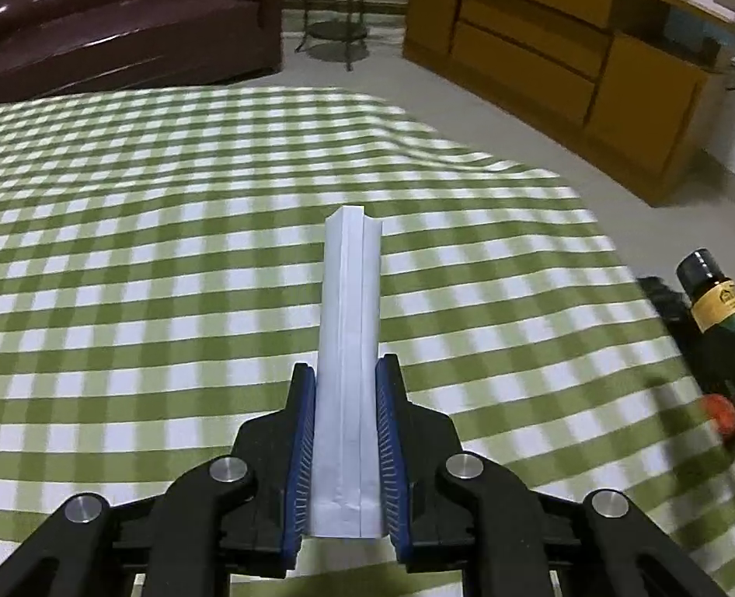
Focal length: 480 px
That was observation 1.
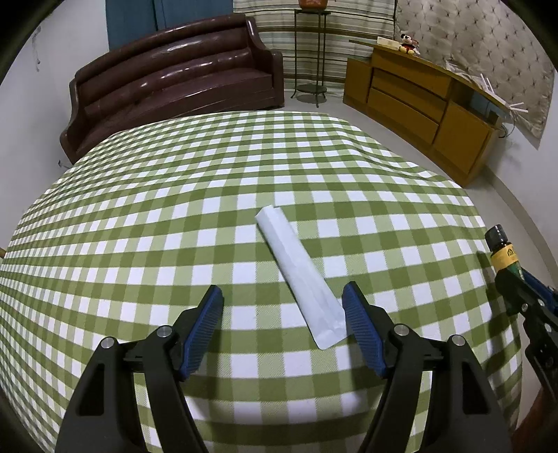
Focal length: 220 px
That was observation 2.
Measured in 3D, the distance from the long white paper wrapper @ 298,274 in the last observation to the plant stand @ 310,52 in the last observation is 206.2 cm.
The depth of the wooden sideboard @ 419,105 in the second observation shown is 100.1 cm.
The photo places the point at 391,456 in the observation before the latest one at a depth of 9.1 cm.
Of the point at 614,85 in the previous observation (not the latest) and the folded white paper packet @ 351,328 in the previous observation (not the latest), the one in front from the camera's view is the folded white paper packet @ 351,328 in the previous observation (not the latest).
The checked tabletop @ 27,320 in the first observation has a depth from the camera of 19.7 cm.
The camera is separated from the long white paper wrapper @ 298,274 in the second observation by 11.6 cm.
